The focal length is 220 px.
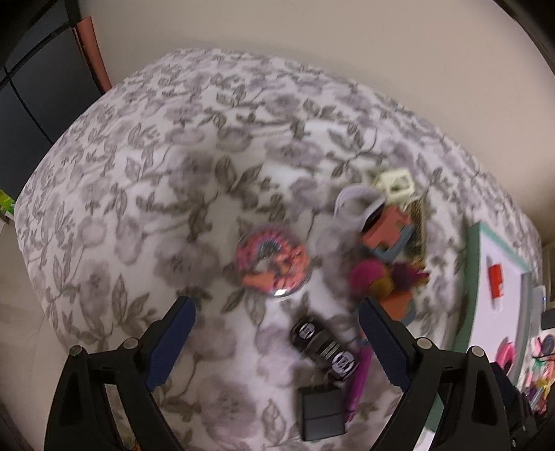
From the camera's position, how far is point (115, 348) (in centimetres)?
16.0

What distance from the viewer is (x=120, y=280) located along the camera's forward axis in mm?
193

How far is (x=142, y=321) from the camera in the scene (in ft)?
0.584

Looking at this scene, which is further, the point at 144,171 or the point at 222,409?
the point at 144,171

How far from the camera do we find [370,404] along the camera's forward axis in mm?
152

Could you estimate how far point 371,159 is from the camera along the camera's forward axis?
0.279 m

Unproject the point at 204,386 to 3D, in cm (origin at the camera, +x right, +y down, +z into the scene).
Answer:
(-7.0, 15.2, 15.7)

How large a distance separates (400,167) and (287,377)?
0.308 metres

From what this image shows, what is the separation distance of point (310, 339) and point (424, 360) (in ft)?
0.409

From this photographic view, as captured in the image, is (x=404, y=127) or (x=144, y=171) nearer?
(x=144, y=171)

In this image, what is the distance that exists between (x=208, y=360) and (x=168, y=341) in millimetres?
122

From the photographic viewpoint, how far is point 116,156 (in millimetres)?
270

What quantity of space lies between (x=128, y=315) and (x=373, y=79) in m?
0.582

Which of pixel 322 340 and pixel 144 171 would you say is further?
pixel 144 171

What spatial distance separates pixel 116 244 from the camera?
0.210 meters

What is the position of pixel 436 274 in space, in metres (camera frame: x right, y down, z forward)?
(0.199, 0.058, 0.213)

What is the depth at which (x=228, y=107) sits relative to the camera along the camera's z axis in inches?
12.42

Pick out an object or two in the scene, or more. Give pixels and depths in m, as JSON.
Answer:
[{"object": "round pink-orange disc", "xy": [271, 265], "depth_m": 0.186}, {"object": "orange-and-blue toy", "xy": [386, 232], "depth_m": 0.211}, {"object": "flowered cloth", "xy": [153, 173], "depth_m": 0.254}, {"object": "black key fob", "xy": [323, 344], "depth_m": 0.159}, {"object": "black block", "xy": [321, 411], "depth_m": 0.130}, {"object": "cream buckle", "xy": [394, 185], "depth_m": 0.233}]
